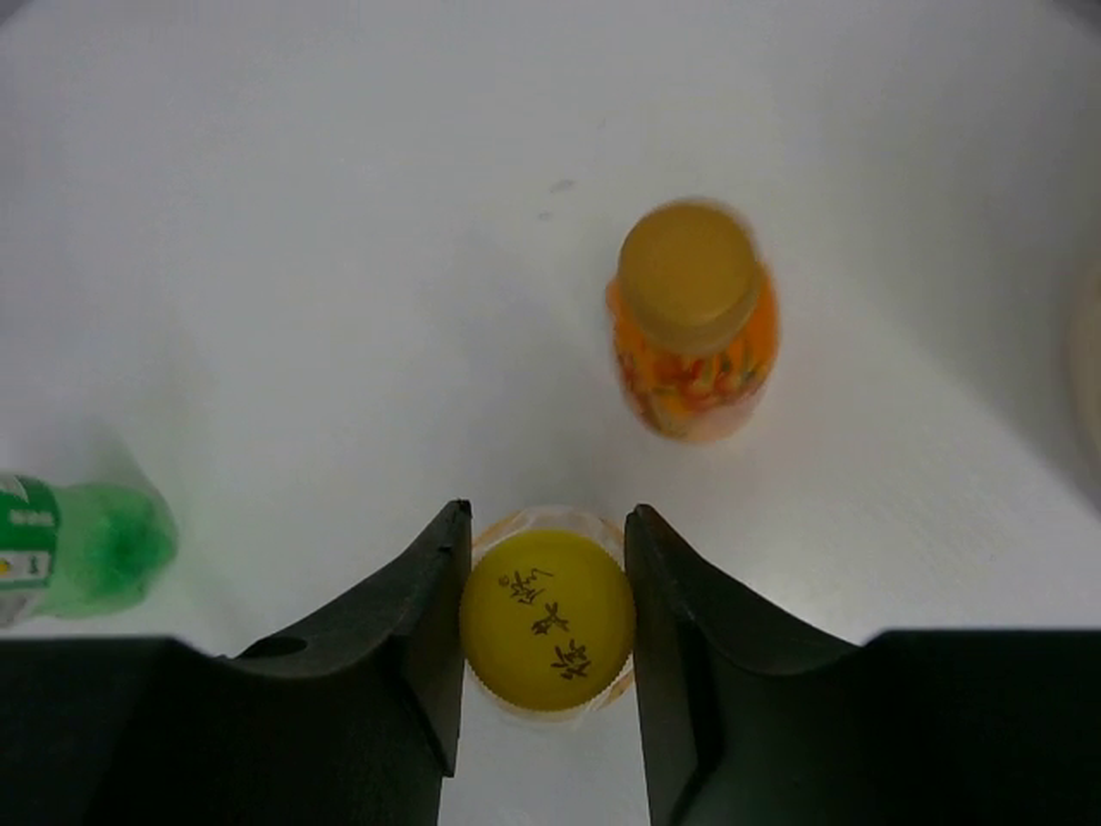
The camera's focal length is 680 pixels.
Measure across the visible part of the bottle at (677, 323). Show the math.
Physical size: about 5.4 cm
Edge pixels: (613, 333), (776, 308)
Size in pixels = sqrt((776 - 613)^2 + (333 - 308)^2) = 165 px
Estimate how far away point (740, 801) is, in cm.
6.3
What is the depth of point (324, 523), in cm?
31.8
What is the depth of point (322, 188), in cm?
35.5
